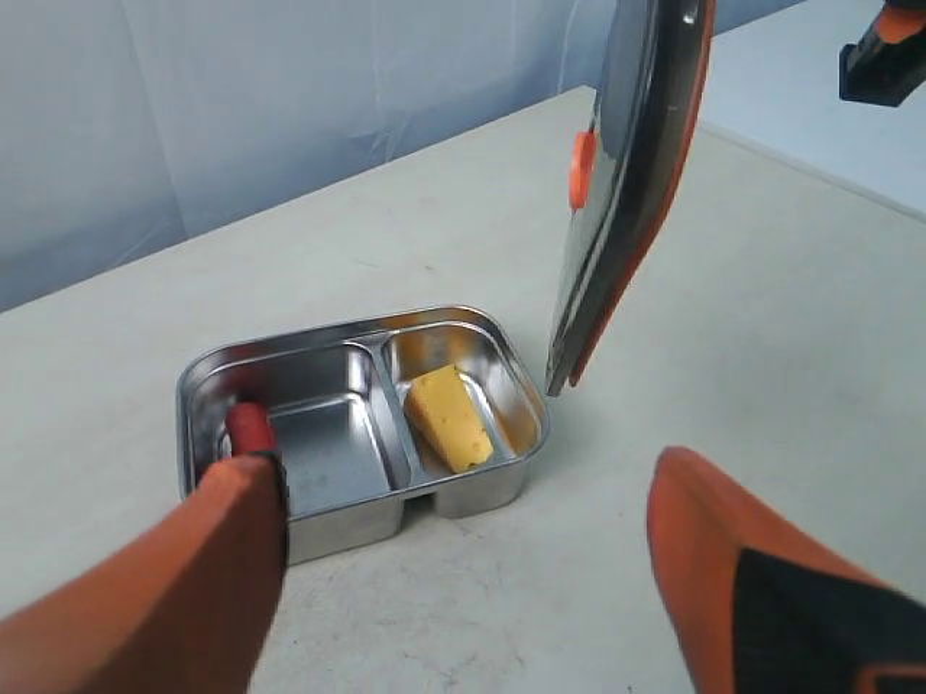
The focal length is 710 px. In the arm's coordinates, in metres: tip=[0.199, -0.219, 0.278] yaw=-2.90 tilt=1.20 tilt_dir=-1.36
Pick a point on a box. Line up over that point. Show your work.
Box: pixel (362, 519)
Going straight down, the gripper lands: below the image
Error right in the image ~ -0.034 m
Error up in the image ~ 0.156 m
Image right, in the arm's axes = (cos(yaw), sin(yaw)) = (cos(-2.90), sin(-2.90)) = (-0.971, -0.239)
Image up, in the arm's axes = (-sin(yaw), cos(yaw)) = (0.239, -0.971)
Move = error right * image right + error up * image up = -0.034 * (-0.971, -0.239) + 0.156 * (0.239, -0.971) = (0.070, -0.143) m
New position = tip + move = (0.199, -0.219) + (0.070, -0.143) = (0.269, -0.362) m
Distance to move = sqrt(0.070**2 + (-0.143)**2) = 0.159 m
Lined up already (within 0.02 m)? 0.159 >= 0.02, so no
